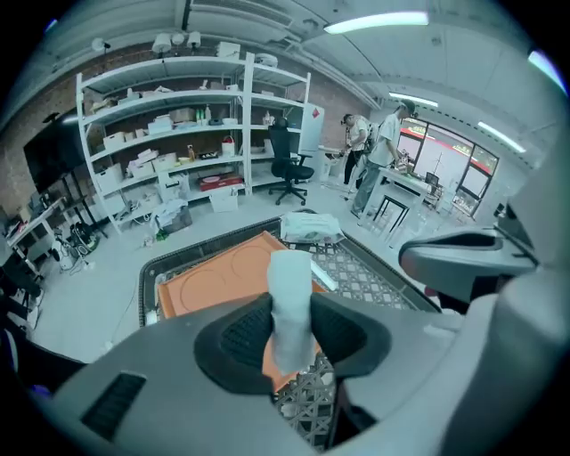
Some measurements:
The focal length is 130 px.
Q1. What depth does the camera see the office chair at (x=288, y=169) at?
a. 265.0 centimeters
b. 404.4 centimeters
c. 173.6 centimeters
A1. c

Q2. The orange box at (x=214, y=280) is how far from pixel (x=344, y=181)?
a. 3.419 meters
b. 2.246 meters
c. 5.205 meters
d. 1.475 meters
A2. a

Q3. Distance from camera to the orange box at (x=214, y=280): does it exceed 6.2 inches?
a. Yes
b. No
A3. a

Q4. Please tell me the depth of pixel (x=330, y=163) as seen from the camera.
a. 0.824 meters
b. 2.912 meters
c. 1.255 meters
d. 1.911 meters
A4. b

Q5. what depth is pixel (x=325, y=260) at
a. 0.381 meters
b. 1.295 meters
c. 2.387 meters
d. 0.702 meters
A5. a

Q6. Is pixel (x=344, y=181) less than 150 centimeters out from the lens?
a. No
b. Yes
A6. a

